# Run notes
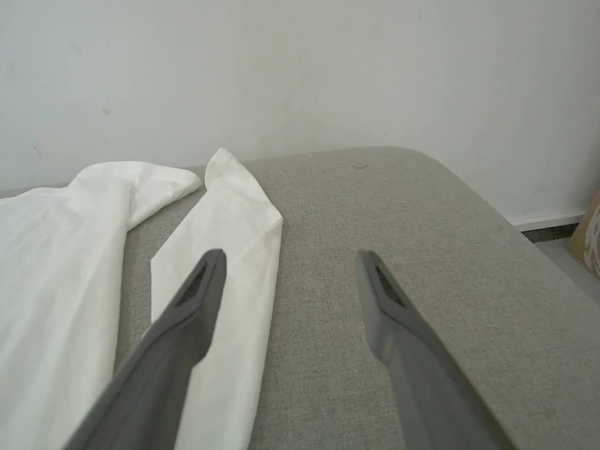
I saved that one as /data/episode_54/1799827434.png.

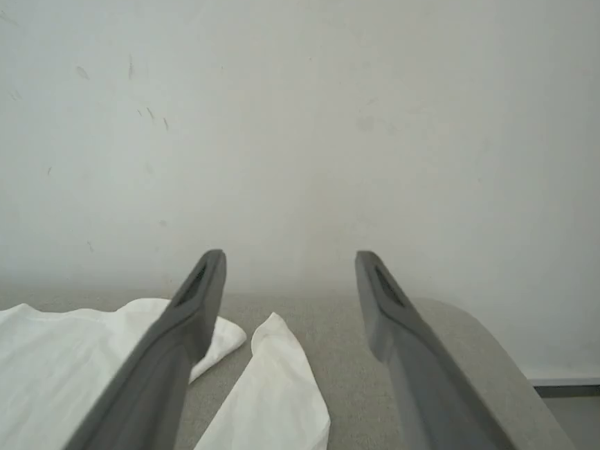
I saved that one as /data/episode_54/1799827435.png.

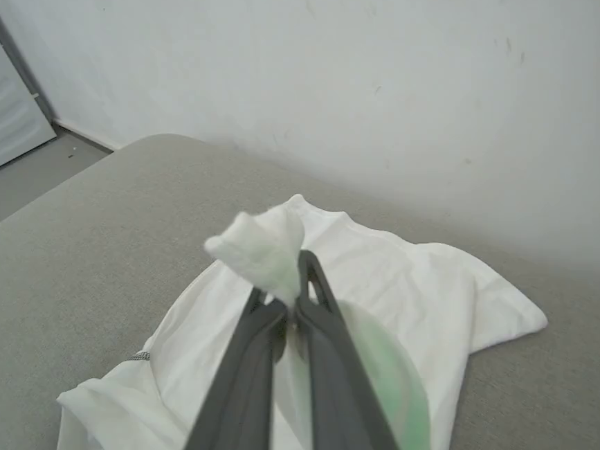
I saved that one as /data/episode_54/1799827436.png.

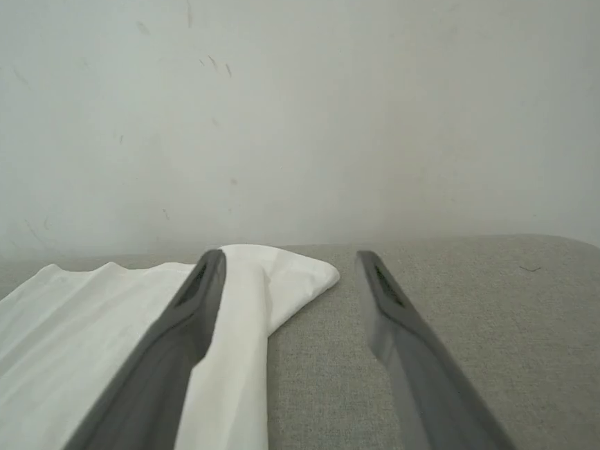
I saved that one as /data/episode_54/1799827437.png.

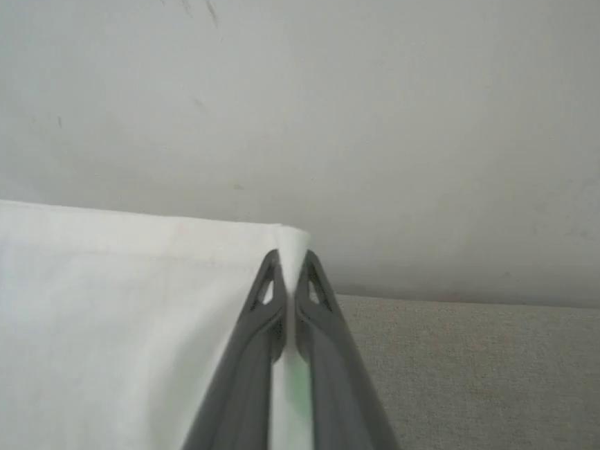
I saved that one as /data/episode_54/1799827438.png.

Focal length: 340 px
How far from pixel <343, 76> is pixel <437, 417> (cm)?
22.5
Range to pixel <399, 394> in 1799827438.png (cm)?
22.8
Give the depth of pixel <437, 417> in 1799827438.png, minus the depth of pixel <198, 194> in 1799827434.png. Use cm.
-13.6
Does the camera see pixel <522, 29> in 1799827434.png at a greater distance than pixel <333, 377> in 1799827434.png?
yep
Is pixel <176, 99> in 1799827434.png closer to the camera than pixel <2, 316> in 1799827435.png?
nope
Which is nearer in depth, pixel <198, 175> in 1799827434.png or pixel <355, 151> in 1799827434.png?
pixel <198, 175> in 1799827434.png
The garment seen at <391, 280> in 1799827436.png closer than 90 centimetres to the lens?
yep
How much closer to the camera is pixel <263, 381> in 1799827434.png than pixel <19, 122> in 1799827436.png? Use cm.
155.6
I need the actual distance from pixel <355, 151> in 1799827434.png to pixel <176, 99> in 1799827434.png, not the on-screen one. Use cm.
27.5
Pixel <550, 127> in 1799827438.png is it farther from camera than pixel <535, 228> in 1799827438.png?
nope
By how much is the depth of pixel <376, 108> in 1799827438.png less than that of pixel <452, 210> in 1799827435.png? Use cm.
27.9
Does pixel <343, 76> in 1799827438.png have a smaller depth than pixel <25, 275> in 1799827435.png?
yep
